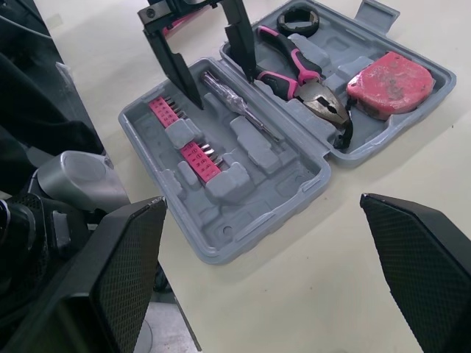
Q: How much is the width of the pink tape measure?
(A) 13 centimetres
(B) 6 centimetres
(C) 9 centimetres
(D) 4 centimetres
A: B
Q: What's the camera depth reading for the pink tape measure?
(A) 24 centimetres
(B) 11 centimetres
(C) 52 centimetres
A: A
Q: From this vantage point, how far off is the black tape roll?
(A) 33 centimetres
(B) 15 centimetres
A: A
